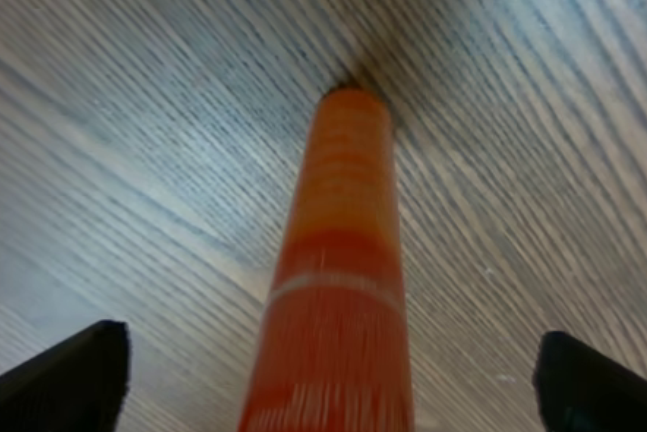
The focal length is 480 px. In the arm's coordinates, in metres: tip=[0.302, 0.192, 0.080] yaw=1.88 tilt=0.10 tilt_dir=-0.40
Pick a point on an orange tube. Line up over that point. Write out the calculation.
Orange tube: pixel (331, 375)
Going straight down, the gripper lands at: (347, 153)
Offset right in the image ≈ 0.002 m
Offset up in the image ≈ 0.018 m, after correcting for the viewing angle (in raw pixels, the point is below the landing spot)
Image right, in the arm's axes = (cos(yaw), sin(yaw)) = (cos(1.88), sin(1.88)) = (-0.304, 0.953)
Image up, in the arm's axes = (-sin(yaw), cos(yaw)) = (-0.953, -0.304)
Move = offset right × image right + offset up × image up = 0.002 × (-0.304, 0.953) + 0.018 × (-0.953, -0.304) = (-0.018, -0.004) m
New position = tip + move = (0.302, 0.192) + (-0.018, -0.004) = (0.284, 0.188) m
Length of the move = √((-0.018)² + (-0.004)²) = 0.018 m
Lined up to begin with (within 0.02 m)? 0.018 < 0.02, so yes
